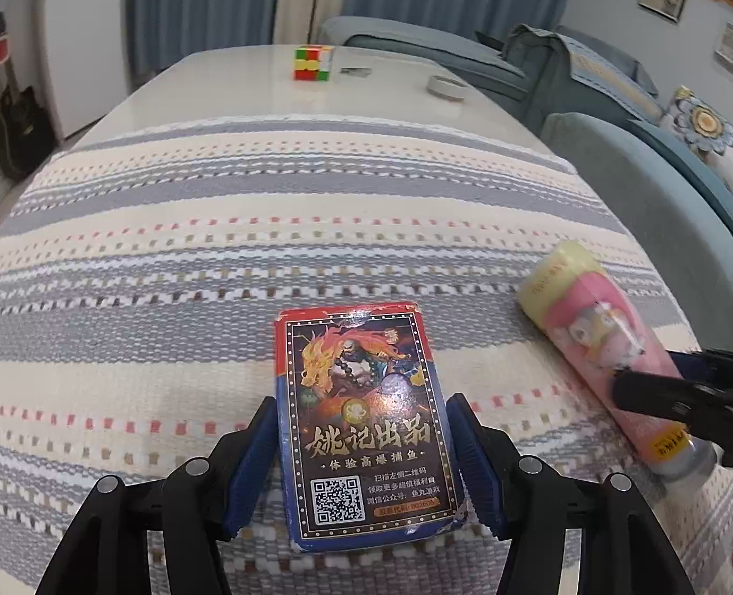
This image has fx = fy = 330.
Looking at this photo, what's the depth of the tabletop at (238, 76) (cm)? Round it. 43
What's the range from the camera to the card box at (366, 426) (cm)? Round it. 10
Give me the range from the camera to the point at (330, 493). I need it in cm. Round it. 9
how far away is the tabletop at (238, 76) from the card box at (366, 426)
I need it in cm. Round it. 58
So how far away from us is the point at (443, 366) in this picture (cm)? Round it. 15
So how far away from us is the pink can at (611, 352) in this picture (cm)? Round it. 13
